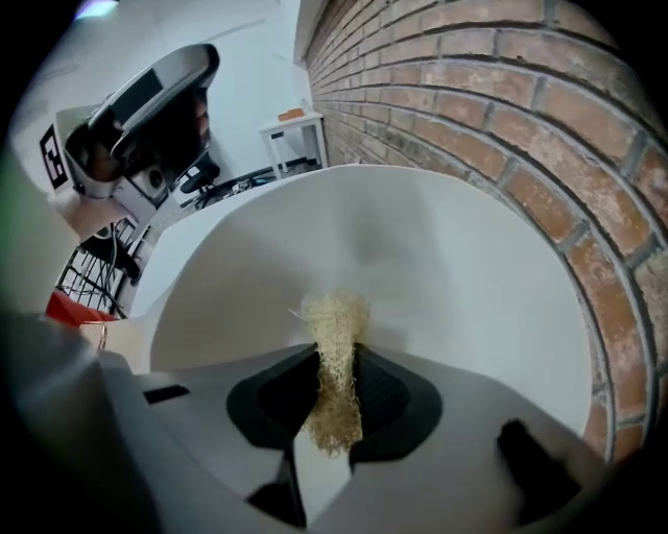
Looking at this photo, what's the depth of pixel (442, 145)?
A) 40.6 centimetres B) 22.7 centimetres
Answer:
B
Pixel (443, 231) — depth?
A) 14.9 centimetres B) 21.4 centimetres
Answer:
A
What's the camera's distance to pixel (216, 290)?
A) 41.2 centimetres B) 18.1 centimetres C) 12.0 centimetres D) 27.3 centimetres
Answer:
C
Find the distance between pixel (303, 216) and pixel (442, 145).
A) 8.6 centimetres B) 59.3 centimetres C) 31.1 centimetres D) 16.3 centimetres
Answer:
C
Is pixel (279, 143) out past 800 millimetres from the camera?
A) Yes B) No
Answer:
A
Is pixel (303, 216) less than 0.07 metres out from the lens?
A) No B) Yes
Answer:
A
